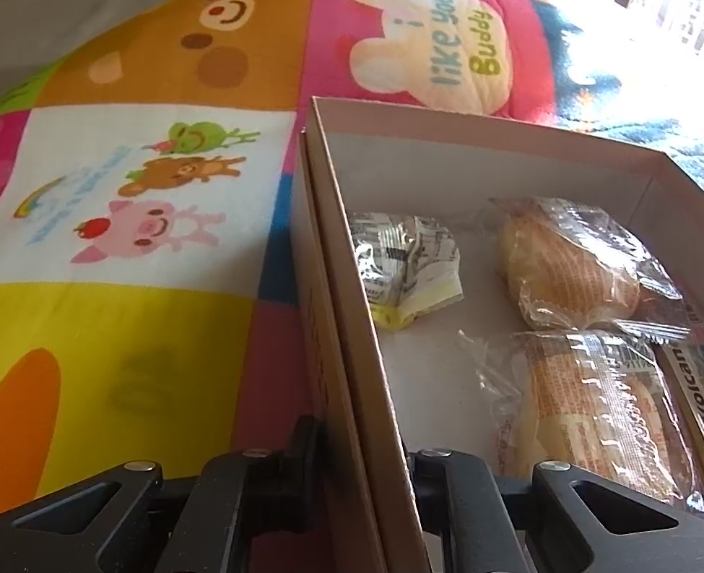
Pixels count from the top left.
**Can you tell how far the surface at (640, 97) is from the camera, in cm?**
Roughly 41.8 cm from the viewpoint.

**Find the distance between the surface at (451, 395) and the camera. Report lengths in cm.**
That's 17.6 cm.

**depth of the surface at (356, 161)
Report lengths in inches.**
The surface at (356, 161) sits about 8.9 in away.

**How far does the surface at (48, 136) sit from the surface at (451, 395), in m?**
Just about 0.324 m.

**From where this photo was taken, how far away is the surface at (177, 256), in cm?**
It's about 23.1 cm away.

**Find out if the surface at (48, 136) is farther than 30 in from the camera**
no

